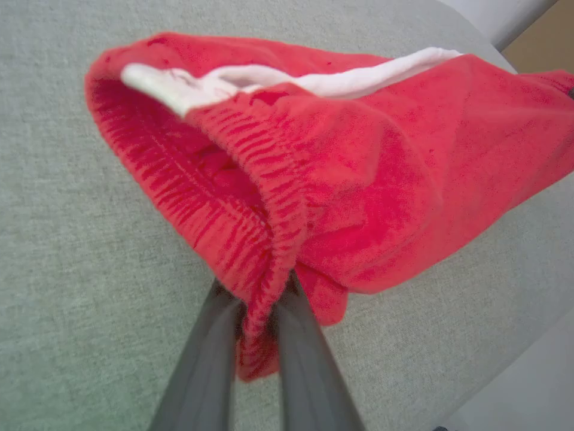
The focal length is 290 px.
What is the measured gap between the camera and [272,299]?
0.078 meters

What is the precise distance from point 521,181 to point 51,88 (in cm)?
25.6

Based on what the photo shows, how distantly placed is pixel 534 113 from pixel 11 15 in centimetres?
29.6

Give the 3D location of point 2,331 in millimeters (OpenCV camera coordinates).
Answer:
(-92, 38, 88)

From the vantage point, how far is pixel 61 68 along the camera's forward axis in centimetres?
12.3

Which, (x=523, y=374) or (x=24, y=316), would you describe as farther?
(x=523, y=374)

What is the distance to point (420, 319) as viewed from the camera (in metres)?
0.176

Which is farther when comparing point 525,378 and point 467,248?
point 525,378

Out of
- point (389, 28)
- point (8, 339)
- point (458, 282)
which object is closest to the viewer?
point (8, 339)

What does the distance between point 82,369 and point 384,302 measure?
0.141 m

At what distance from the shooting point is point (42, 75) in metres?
0.118

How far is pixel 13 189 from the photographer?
99mm

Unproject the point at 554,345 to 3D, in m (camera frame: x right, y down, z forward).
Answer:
(0.700, 0.341, 0.798)

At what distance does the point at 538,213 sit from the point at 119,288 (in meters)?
0.341

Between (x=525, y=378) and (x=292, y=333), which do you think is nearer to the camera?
(x=292, y=333)

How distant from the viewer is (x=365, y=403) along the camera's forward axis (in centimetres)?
14.9

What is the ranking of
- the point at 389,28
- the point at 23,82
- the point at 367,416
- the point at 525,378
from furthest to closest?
1. the point at 525,378
2. the point at 389,28
3. the point at 367,416
4. the point at 23,82

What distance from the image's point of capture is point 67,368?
9.5 cm

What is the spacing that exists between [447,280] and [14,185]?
22.7 cm

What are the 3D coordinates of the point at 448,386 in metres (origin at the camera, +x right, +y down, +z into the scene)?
(0.094, 0.099, 0.178)

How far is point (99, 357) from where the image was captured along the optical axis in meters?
0.100

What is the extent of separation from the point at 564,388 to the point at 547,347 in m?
0.096

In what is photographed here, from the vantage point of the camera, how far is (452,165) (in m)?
0.165
